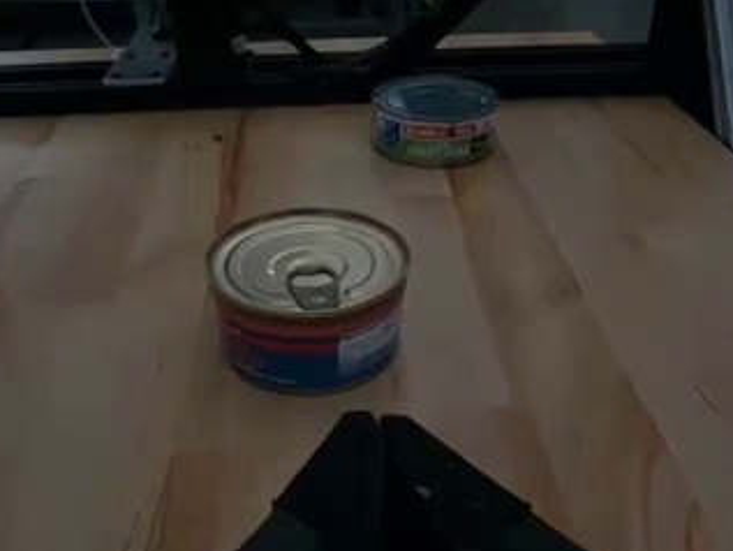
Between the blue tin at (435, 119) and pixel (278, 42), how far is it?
22.3 cm

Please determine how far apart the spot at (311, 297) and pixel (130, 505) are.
10.2 cm

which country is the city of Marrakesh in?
Marrakesh is in Morocco.

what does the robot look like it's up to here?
Probably about to pick up a can

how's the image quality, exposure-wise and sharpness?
Dim and underexposed, a bit soft

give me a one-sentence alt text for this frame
A closed black gripper points toward two short round cans on a wooden tabletop.

